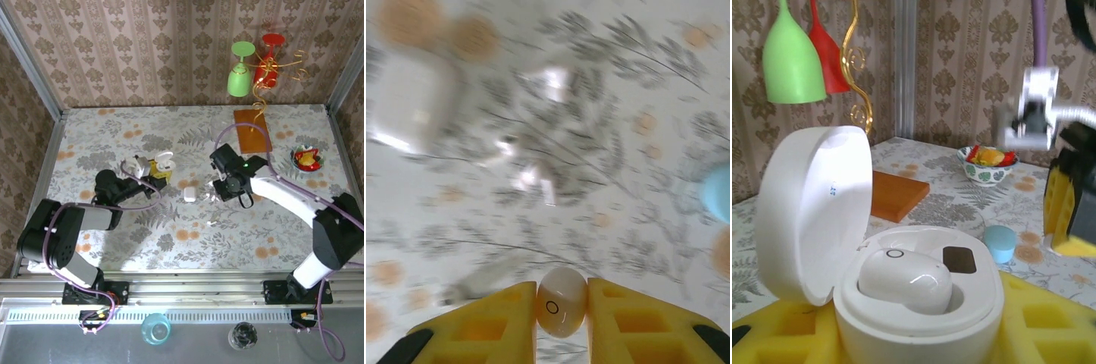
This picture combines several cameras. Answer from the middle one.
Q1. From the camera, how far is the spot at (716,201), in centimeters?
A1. Roughly 16.4 centimeters.

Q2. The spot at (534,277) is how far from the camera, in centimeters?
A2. Roughly 19.6 centimeters.

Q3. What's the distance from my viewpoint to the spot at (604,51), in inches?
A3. Roughly 7.2 inches.

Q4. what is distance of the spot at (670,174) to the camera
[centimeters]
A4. Roughly 18.7 centimeters.

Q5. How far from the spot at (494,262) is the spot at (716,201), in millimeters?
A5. Roughly 141 millimeters.

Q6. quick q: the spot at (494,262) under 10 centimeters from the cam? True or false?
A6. False.

